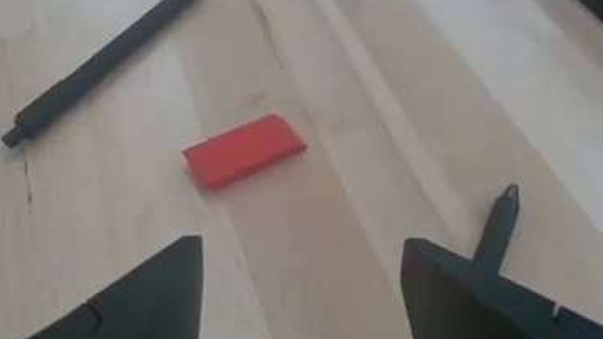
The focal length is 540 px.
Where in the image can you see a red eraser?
(246, 150)

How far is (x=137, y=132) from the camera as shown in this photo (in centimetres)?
22.7

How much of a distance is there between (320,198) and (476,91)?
0.347 feet

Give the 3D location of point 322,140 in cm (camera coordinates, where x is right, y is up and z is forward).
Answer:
(0.8, 1.2, 23.7)

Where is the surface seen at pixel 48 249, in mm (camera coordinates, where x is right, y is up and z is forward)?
(-92, -29, 187)

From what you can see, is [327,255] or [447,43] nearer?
[327,255]

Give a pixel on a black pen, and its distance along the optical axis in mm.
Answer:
(104,60), 244 mm

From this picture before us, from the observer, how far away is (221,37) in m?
0.273

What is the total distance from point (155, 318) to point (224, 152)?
152mm

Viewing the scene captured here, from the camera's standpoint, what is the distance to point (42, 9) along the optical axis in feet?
0.892

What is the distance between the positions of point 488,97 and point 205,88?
136 mm

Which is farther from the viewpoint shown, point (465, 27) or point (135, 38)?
point (465, 27)

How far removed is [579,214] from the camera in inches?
8.94

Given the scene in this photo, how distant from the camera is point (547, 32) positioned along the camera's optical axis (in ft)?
1.010

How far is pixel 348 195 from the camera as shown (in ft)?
0.721

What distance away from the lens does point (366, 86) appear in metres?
0.263

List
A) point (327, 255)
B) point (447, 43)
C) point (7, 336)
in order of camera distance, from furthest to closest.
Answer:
point (447, 43)
point (327, 255)
point (7, 336)

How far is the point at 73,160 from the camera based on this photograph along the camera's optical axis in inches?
8.41

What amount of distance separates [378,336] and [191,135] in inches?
4.42
